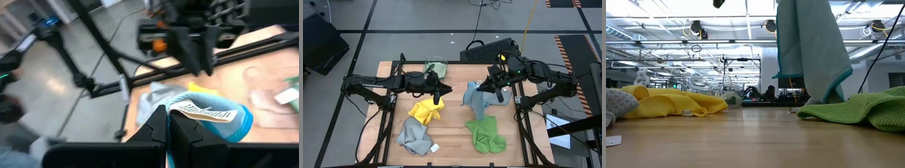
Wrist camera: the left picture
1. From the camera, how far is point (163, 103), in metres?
0.616 m
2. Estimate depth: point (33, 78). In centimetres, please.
417.1 cm
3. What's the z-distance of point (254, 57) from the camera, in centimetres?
64.5 cm
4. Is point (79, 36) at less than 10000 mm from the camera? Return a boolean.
true
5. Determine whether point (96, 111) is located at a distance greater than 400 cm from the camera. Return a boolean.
false
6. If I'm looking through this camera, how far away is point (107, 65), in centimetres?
301.1 cm
